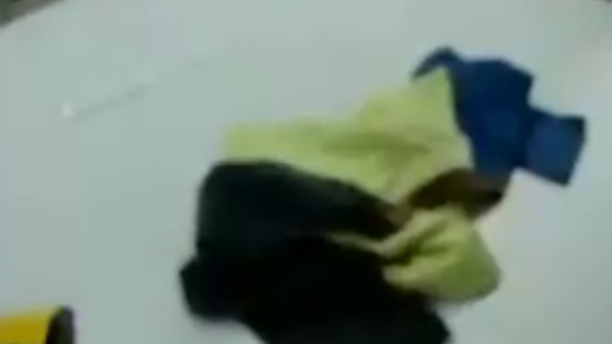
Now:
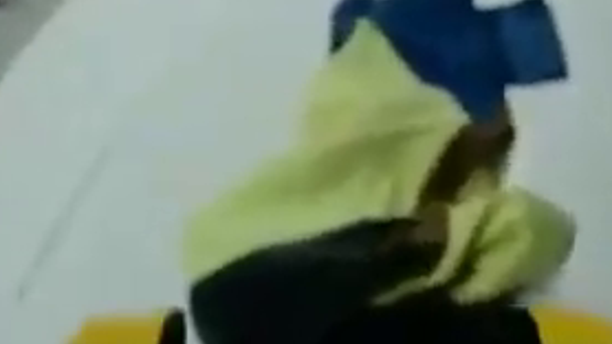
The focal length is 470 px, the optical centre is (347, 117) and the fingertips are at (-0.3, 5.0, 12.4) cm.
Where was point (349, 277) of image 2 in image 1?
[324, 213]
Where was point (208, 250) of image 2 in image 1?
[242, 149]
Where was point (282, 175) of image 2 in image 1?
[322, 130]
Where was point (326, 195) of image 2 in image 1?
[344, 157]
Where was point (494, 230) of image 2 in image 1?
[438, 240]
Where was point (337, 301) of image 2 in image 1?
[306, 223]
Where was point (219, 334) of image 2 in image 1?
[212, 201]
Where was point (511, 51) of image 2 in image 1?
[533, 145]
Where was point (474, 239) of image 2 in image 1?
[421, 238]
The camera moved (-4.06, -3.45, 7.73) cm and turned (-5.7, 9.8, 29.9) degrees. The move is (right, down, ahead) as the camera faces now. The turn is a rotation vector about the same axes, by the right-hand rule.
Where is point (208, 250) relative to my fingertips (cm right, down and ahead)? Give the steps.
Match in image 1: (242, 149)
Lens distortion: too large to triangulate
Depth ≈ 25.9 cm
Right of the camera ≈ -8.2 cm
Down from the camera ≈ 7.8 cm
Offset = (right, down, depth) − fingertips = (-8.2, 7.8, 25.9) − (-0.3, 5.0, 12.4) = (-7.9, 2.8, 13.5) cm
Between the fingers? no
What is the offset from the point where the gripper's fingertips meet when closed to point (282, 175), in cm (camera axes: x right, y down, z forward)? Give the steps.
Match in image 1: (322, 130)
Lens distortion: small
Corrected for the turn = (322, 130) rotated by (5.7, -9.8, -29.9) degrees = (241, 117)
Disparity in y = 117 − 175 = -58 px
Pixels from centre = 117 − 117 = 0 px
Depth = (focal length × move down − pixels from centre × move ahead) ÷ disparity = (470 × (-3.45) − 0 × 7.73) ÷ (-58) = (-1621.5 − 0) ÷ (-58) = -1621.5 ÷ (-58) = 28.0 cm
Right of the camera = (x − centre x) × depth ÷ focal length = (282 − 347) × 28.0 ÷ 470 = -3.9 cm
Down from the camera = (y − centre y) × depth ÷ focal length = (175 − 117) × 28.0 ÷ 470 = 3.5 cm
Offset = (right, down, depth) − fingertips = (-3.9, 3.5, 28.0) − (-0.3, 5.0, 12.4) = (-3.6, -1.5, 15.6) cm
Between the fingers? no
